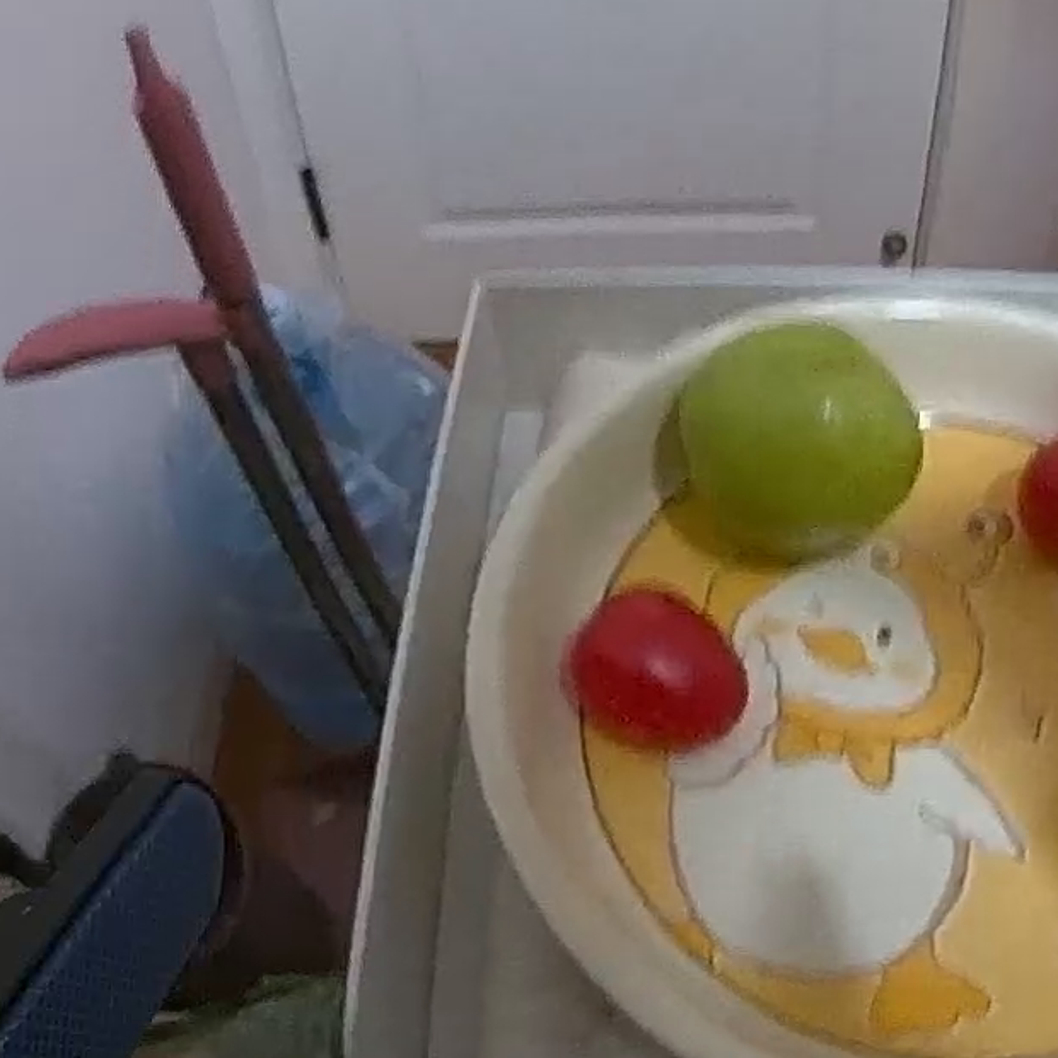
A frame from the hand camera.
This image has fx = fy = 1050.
Does the green apple located at (802, 437) surpass 10 centimeters in width? Format: JSON
Answer:
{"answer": false}
Can you estimate how wide the red fruit located at (651, 676) actually is? In cm, please. Format: JSON
Answer:
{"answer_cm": 3.4}
Find the real distance, not the image one, between the red fruit located at (651, 676) and the green apple located at (802, 437). In cm, please. Format: JSON
Answer:
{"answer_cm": 5.6}
What's the distance to the red fruit located at (651, 676) from the camera position? In cm, please. Format: JSON
Answer:
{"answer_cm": 19.4}
